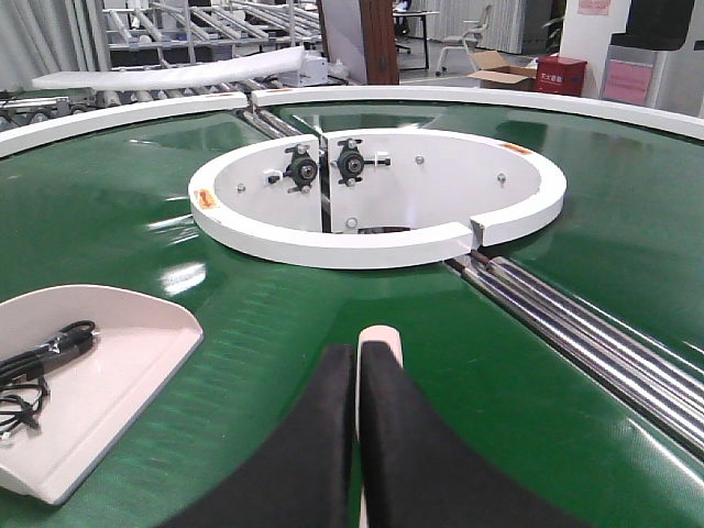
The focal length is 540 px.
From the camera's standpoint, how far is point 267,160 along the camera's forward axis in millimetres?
1086

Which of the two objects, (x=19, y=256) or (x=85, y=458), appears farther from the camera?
(x=19, y=256)

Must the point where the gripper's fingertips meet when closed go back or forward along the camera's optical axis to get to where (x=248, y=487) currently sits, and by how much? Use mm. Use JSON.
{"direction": "back", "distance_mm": 54}

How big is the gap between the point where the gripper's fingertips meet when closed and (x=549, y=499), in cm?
34.9

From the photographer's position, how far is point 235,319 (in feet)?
1.992

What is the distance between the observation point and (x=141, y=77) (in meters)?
1.990

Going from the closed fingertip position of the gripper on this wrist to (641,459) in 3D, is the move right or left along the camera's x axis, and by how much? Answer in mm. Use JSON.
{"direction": "right", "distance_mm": 227}

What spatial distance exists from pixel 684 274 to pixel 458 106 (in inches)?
40.41

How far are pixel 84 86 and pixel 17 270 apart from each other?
150.2 cm

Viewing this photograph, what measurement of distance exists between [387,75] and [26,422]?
1865 mm

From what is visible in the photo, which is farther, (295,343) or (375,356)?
(295,343)

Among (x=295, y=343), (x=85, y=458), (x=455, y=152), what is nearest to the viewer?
(x=85, y=458)

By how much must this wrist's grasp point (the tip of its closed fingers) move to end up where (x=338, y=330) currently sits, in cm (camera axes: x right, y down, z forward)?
(-1.5, 6.1, 46.7)

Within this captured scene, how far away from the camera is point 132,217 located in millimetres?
871

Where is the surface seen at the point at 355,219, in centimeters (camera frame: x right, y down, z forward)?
(0.8, -6.2, 125.5)

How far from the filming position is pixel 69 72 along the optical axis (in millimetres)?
2263

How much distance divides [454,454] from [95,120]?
1445 millimetres

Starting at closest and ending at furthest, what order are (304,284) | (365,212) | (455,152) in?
(304,284)
(455,152)
(365,212)

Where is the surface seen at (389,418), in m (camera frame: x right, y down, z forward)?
(0.006, 0.027, 0.084)

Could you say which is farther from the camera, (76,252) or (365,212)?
(365,212)

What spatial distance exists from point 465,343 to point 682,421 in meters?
0.197

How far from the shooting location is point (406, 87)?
1701 mm

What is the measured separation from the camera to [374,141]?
1193mm

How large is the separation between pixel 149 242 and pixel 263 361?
33.9 cm

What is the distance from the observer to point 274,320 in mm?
607

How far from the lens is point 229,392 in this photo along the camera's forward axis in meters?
0.503

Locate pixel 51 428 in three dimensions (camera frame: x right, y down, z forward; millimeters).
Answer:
(-255, 155, 463)
